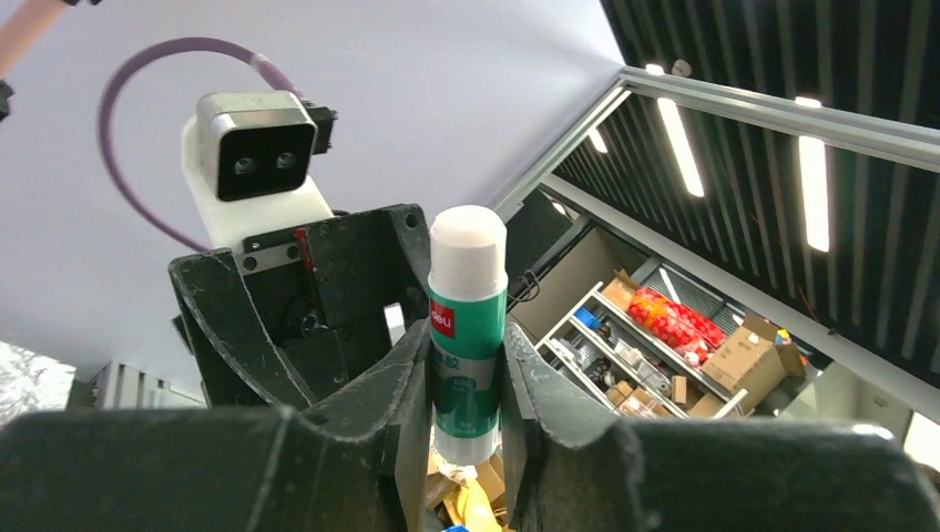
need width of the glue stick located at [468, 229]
18 mm.
